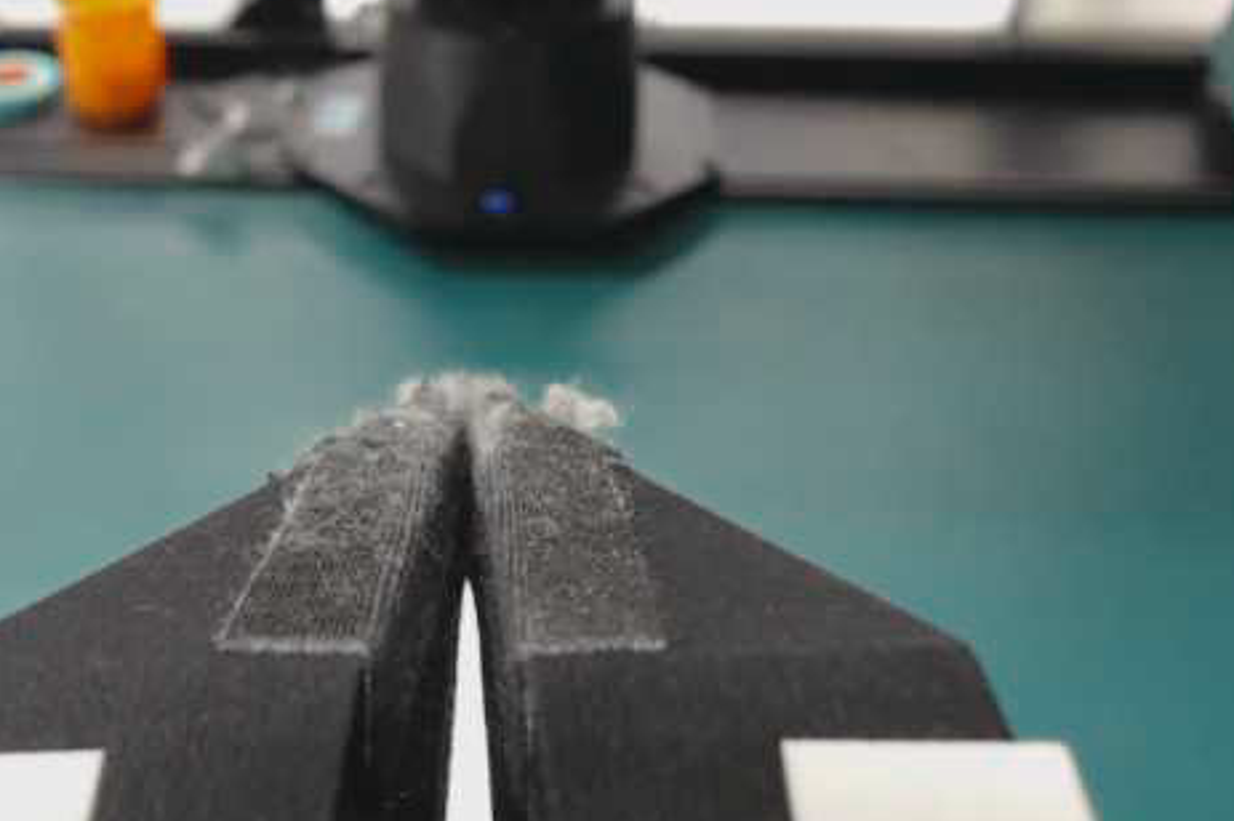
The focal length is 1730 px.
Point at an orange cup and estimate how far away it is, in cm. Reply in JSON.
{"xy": [113, 46], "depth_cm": 91.4}
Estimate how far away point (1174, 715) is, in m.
0.55
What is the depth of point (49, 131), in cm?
90.3
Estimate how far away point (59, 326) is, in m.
0.73
